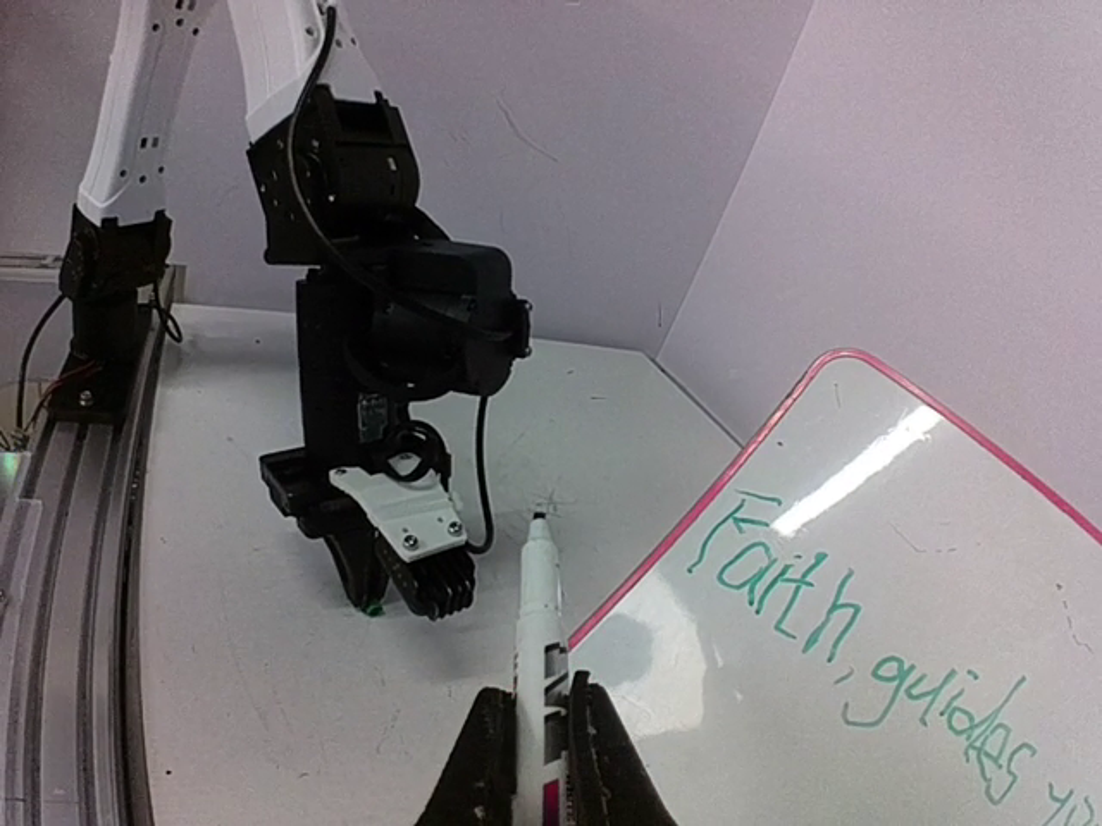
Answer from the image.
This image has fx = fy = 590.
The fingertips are 229 mm off the table.
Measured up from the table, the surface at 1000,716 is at 177 mm.
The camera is 314 mm above the table.
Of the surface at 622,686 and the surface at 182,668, the surface at 182,668 is lower.
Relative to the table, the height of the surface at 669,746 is 83 mm.
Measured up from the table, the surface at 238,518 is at 0 mm.
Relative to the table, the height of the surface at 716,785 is 85 mm.
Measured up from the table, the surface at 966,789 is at 147 mm.
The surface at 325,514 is 93 mm above the table.
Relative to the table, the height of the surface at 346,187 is 250 mm.
